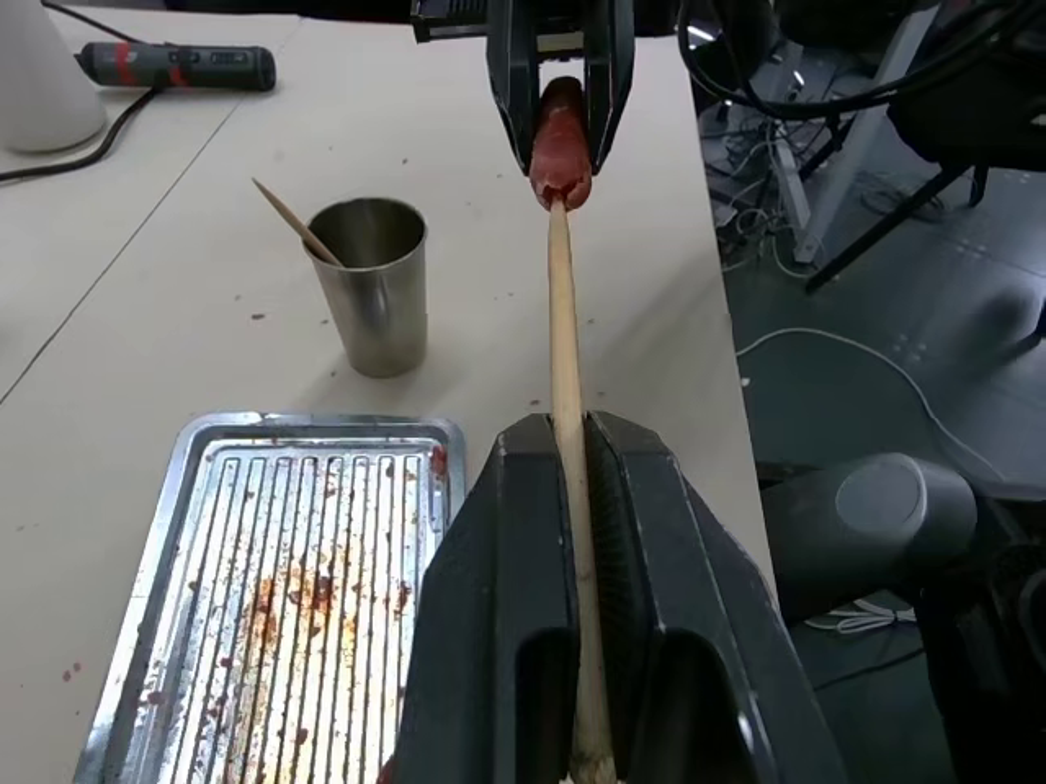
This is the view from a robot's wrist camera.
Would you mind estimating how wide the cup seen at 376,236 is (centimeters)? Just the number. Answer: 5.1
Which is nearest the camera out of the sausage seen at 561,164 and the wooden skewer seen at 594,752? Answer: wooden skewer
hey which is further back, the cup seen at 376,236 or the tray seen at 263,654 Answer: cup
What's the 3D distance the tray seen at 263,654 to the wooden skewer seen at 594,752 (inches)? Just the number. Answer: 8.8
